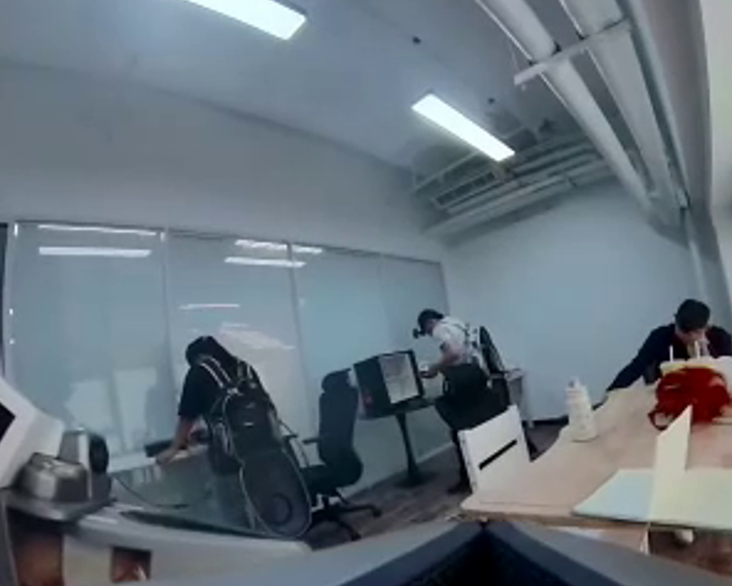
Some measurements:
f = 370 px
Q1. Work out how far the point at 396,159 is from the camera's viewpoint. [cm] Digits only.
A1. 433.1

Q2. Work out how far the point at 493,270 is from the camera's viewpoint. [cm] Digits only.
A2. 458.5

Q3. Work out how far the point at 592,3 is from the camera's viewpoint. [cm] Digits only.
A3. 82.0

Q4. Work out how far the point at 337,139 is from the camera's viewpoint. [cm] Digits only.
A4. 392.4

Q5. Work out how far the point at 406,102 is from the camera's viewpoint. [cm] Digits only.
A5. 335.6

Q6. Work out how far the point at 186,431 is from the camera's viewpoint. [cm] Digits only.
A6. 202.6

